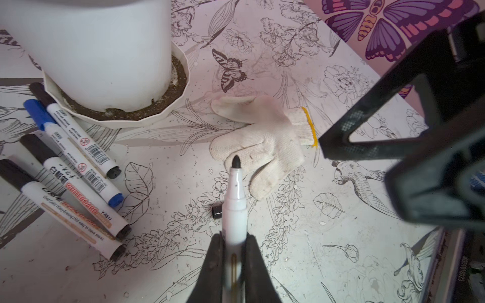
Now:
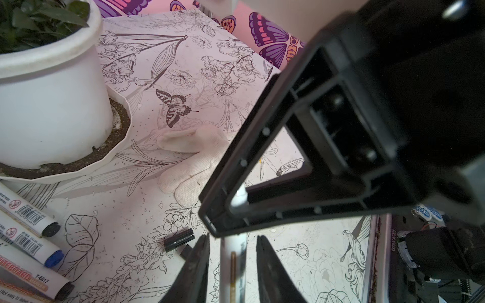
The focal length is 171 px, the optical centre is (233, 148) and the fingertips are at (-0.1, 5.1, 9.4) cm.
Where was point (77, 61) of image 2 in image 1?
out of view
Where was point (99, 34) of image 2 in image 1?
out of view
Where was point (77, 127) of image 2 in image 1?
[143, 74]
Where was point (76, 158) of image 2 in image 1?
[137, 108]
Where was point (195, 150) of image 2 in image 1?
[249, 121]
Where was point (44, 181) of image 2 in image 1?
[108, 124]
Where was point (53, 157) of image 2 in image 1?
[118, 102]
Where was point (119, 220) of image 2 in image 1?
[172, 177]
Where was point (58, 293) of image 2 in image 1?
[119, 232]
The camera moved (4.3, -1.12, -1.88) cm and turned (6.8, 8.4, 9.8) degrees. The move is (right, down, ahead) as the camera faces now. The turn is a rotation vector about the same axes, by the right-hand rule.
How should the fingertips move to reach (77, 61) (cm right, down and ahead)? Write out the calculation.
Same point in image 1: out of view, so can't triangulate
Estimated depth ≈ 15.1 cm
Right of the camera ≈ -13.8 cm
Down from the camera ≈ -7.2 cm
From the fingertips = (right, down, depth) - fingertips = (-13.8, -7.2, 15.1) - (-0.1, 5.1, 9.4) = (-13.7, -12.3, 5.7) cm
Is that point where the fingertips would close? no
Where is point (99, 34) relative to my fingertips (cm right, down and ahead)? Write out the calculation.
Same point in image 1: out of view, so can't triangulate
Estimated depth ≈ 16.1 cm
Right of the camera ≈ -12.6 cm
Down from the camera ≈ -10.1 cm
From the fingertips = (right, down, depth) - fingertips = (-12.6, -10.1, 16.1) - (-0.1, 5.1, 9.4) = (-12.5, -15.2, 6.7) cm
Is that point where the fingertips would close? no
